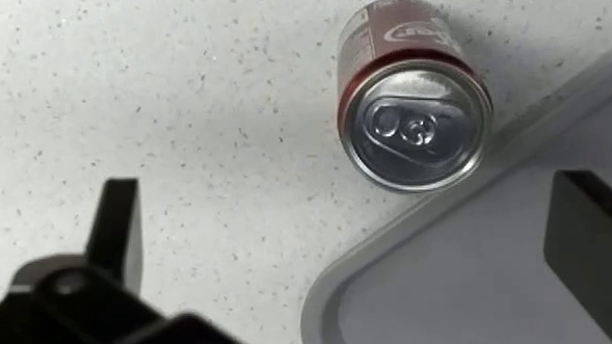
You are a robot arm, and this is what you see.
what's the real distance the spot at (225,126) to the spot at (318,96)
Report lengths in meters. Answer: About 0.050 meters
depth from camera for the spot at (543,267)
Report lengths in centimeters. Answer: About 41.5 centimeters
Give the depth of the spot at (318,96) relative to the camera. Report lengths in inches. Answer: About 15.3 inches
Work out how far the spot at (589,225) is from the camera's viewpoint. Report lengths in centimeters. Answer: About 15.3 centimeters
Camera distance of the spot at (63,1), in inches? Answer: About 14.7 inches
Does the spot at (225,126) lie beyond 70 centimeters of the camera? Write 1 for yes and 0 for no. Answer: 0
